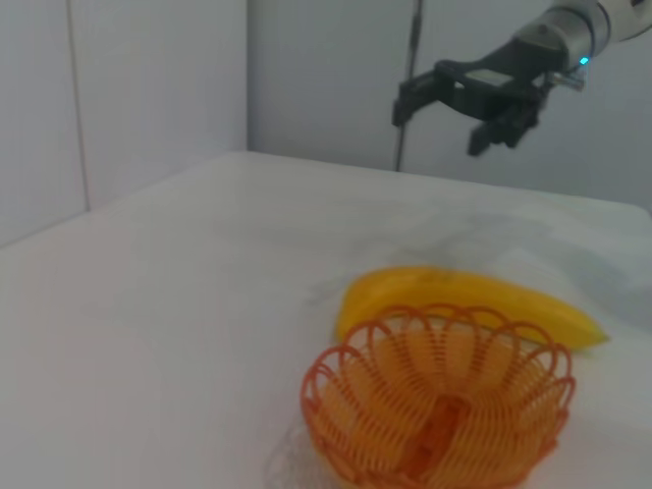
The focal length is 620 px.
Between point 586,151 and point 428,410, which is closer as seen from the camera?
point 428,410

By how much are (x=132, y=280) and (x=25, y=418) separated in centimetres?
17.9

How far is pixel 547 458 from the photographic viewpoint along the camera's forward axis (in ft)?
1.10

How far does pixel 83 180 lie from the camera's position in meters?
0.64

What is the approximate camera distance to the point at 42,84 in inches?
22.24

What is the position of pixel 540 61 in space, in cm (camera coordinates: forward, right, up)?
(47.5, 16.8, 14.1)

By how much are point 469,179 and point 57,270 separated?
576mm

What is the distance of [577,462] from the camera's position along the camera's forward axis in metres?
0.33

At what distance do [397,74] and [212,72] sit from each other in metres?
0.26

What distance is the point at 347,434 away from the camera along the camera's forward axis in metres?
0.32

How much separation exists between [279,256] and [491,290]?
200 mm

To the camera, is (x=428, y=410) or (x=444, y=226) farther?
(x=444, y=226)

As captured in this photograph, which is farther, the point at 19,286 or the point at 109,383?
the point at 19,286

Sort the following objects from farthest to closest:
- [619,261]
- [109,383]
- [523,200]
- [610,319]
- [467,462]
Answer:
1. [523,200]
2. [619,261]
3. [610,319]
4. [109,383]
5. [467,462]

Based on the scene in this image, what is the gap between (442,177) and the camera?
0.90 metres

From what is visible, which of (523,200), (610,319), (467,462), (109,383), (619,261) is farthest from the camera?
(523,200)

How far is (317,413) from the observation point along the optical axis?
12.13 inches

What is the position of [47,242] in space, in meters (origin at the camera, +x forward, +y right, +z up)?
(0.578, -0.251, 0.004)

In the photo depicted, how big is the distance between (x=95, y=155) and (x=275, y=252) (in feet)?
0.75

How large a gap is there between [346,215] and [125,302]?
28.7cm

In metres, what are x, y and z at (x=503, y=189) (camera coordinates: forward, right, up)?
(0.803, 0.238, 0.074)

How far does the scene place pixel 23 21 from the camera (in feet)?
1.74

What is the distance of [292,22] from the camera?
89.3 cm
